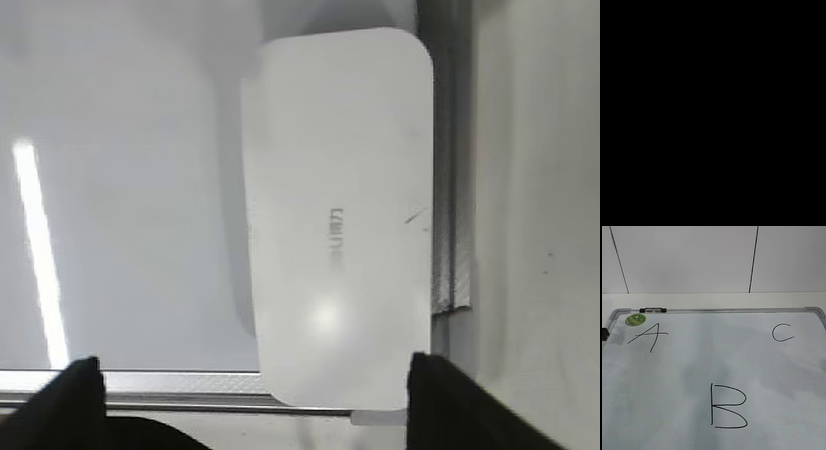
**how much further does the gripper need to advance to be level with the eraser at (341, 220)
No need to be exact. Spell it out.**
eighty-six millimetres

**Looking down from my wrist, is the eraser at (341, 220) off to my left? (yes/no)**
no

**In the tool frame, where vertically is the eraser at (341, 220) compared with the gripper's line of pointing? No need to be exact. Spell it out.**
seven millimetres up

